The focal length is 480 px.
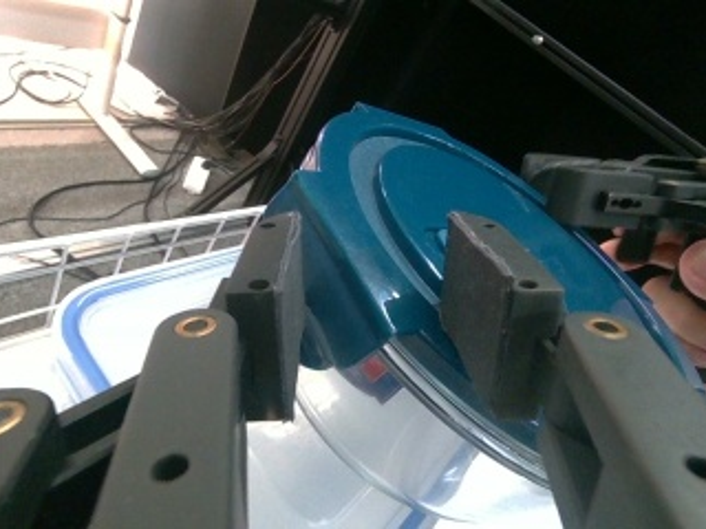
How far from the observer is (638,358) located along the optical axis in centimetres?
6.9

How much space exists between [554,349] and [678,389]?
0.02 m

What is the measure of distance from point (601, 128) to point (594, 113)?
3.9cm

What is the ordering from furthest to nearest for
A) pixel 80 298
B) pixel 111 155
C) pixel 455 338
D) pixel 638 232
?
pixel 111 155, pixel 638 232, pixel 80 298, pixel 455 338

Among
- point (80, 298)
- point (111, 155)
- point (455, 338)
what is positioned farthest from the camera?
point (111, 155)

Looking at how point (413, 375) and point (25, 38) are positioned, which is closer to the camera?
point (413, 375)

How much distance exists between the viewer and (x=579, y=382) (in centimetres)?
7.0

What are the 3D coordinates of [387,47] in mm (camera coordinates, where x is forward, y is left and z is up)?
(1378, -97, 626)

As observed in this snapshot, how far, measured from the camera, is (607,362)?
0.225 feet

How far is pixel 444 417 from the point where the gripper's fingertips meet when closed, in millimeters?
37

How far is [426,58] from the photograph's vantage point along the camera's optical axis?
1.34 metres

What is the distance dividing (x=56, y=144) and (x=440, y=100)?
126.6 cm

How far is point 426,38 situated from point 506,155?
1.330 feet

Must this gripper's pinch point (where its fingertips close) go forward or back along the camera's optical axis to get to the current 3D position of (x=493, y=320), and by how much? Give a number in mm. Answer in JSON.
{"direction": "back", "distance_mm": 25}

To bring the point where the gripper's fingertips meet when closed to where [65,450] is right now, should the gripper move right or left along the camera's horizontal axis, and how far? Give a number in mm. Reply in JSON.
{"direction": "left", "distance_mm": 47}

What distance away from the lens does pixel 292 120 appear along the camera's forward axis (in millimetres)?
1518

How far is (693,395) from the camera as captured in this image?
62 mm

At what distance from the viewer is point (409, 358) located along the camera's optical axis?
10.7 cm

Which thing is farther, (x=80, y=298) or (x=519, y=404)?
(x=80, y=298)

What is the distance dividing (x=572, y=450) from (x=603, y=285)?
5.37 inches

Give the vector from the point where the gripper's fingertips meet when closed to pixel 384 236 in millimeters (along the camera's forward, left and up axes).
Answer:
(21, -1, 10)

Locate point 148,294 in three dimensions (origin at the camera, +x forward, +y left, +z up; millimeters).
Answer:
(165, 71, -10)

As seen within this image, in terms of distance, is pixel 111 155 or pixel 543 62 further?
pixel 111 155

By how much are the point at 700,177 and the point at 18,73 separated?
7.136 feet

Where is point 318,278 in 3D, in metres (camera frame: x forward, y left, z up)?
(0.121, 0.009, -0.004)

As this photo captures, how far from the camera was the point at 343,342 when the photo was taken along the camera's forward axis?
0.11 meters

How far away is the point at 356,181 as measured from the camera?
15.3 cm
